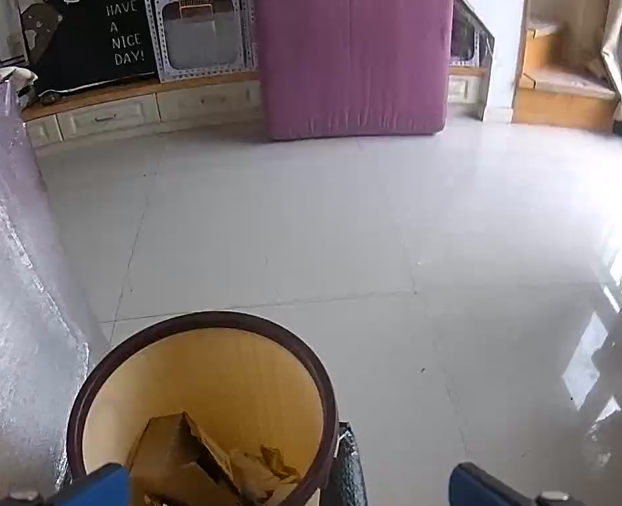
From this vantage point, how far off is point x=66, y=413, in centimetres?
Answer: 56.5 centimetres
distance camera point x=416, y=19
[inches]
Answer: 67.0 inches
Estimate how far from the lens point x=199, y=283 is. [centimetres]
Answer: 133.6 centimetres
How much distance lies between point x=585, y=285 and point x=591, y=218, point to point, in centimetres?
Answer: 40.6 centimetres
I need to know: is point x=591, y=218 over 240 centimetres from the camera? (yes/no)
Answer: no
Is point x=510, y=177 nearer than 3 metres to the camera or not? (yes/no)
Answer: yes
